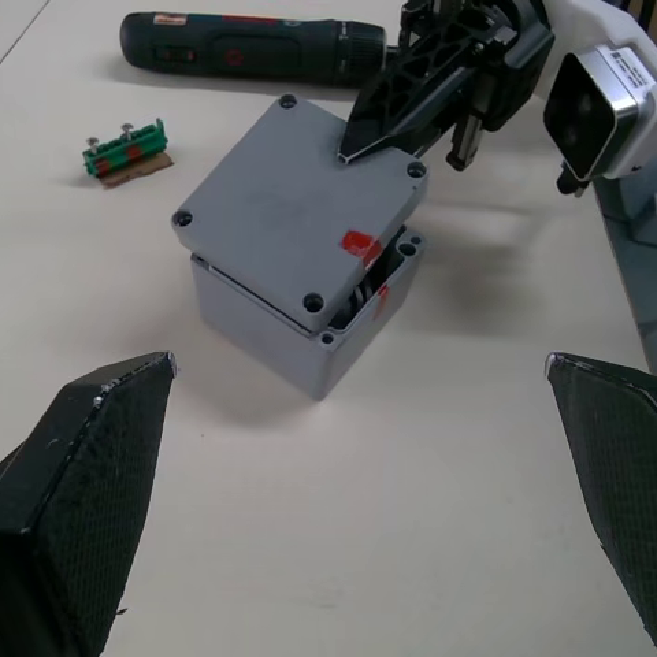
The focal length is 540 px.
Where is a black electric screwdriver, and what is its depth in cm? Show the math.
Location: (338, 54)
Opposite edges: (120, 36), (385, 56)
Apparent size = sqrt((385 - 120)**2 + (56 - 36)**2) = 266 px
Actual size ~ 17.3 cm
Distance from the camera = focal length * actual size / apparent size = 540 * 17.3 / 266 = 35.1 cm
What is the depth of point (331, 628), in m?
0.182
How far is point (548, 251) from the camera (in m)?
0.290
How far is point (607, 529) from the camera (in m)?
0.081
